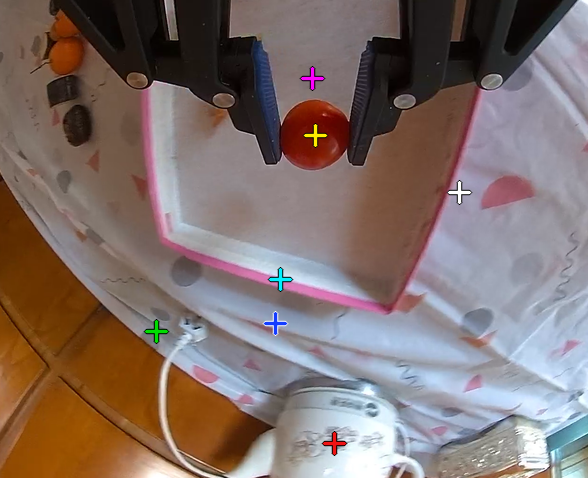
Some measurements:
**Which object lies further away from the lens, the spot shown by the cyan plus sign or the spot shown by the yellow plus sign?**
the spot shown by the cyan plus sign

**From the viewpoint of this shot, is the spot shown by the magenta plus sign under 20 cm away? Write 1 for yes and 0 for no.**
1

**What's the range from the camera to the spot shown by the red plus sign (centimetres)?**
24 cm

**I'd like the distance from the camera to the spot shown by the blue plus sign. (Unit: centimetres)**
25 cm

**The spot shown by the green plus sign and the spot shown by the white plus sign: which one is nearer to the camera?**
the spot shown by the white plus sign

